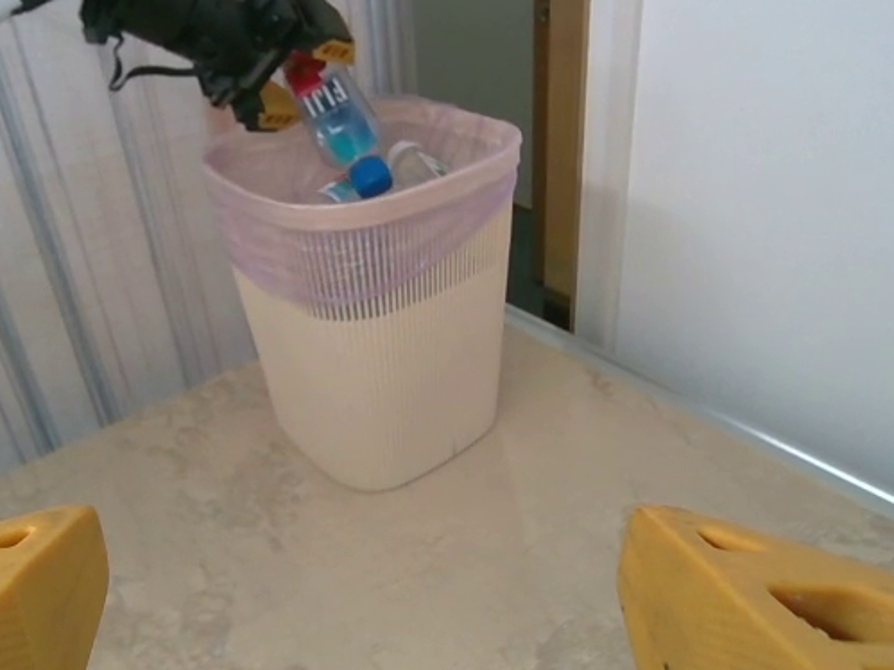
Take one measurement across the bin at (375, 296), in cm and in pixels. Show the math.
Actual size ≈ 23.2 cm
Edges: (251, 325), (505, 265)
Size in the image = sqrt((505 - 251)^2 + (325 - 265)^2) = 261 px
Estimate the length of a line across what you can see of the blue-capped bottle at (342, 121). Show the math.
Actual size ≈ 5.2 cm
Edges: (314, 136), (368, 108)
Size in the image = sqrt((368 - 314)^2 + (136 - 108)^2) = 61 px
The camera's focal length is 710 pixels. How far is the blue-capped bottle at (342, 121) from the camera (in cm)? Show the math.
Distance = focal length * actual size / size in the image = 710 * 5.2 / 61 = 60.5 cm
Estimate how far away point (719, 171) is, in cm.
70.4
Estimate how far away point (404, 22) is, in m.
0.909
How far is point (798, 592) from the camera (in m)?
0.070
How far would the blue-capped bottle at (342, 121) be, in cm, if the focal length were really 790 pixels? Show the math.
Distance = focal length * actual size / size in the image = 790 * 5.2 / 61 = 67.3 cm
